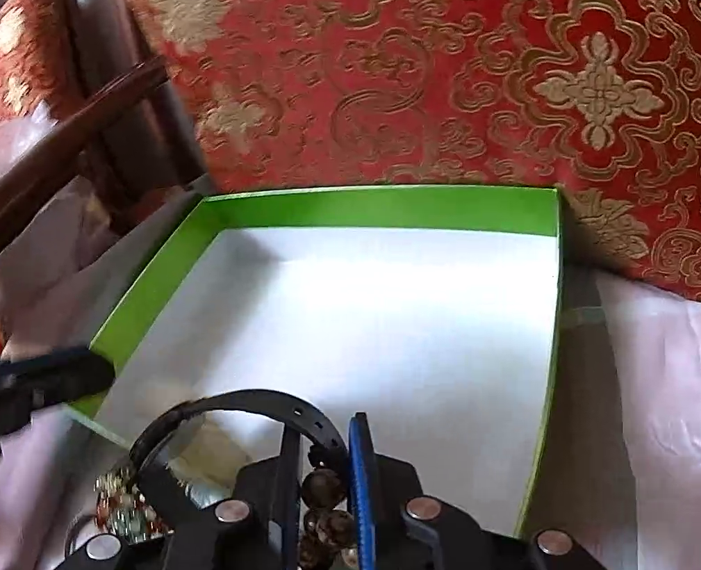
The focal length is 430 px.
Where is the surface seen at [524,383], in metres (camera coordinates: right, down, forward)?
(0.100, 0.054, 0.226)

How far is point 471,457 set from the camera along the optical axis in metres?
0.21

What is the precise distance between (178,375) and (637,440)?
0.32 metres

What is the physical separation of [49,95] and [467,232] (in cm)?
56.8

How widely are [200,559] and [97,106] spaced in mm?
407

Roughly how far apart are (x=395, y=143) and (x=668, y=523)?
253 mm

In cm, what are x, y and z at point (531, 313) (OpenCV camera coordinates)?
(11.5, 1.7, 25.3)

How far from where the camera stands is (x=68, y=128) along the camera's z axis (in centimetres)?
30.6

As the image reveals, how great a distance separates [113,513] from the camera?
0.22m

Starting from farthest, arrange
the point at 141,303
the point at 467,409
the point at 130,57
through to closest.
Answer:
the point at 130,57 > the point at 141,303 > the point at 467,409

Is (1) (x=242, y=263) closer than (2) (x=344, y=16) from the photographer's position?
No

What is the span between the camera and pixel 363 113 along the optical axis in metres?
0.23

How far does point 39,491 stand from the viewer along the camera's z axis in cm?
22.1

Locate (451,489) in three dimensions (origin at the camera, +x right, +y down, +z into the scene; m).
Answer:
(0.053, 0.103, 0.197)

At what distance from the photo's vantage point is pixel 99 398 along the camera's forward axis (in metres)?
0.26

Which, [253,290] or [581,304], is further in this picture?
[253,290]

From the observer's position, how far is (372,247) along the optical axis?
31.4 centimetres

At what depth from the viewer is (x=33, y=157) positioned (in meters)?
0.28

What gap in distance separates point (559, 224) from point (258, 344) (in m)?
0.22

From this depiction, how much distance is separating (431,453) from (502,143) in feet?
0.56

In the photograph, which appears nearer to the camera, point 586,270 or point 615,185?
point 615,185

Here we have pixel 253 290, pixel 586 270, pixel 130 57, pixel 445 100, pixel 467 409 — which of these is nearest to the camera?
pixel 445 100

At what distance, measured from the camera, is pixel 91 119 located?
1.061 ft
